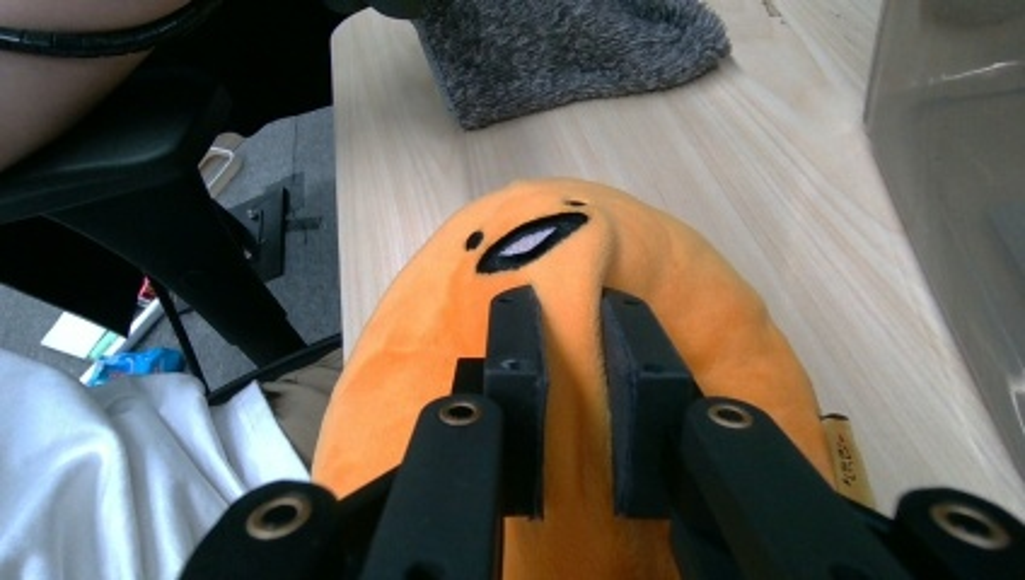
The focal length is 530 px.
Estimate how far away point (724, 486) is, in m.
0.057
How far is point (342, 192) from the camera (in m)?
0.307
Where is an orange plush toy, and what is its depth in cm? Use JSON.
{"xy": [559, 235], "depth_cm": 11.8}
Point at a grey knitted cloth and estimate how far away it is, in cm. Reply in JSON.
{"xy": [525, 54], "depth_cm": 27.1}
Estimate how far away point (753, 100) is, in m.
0.253
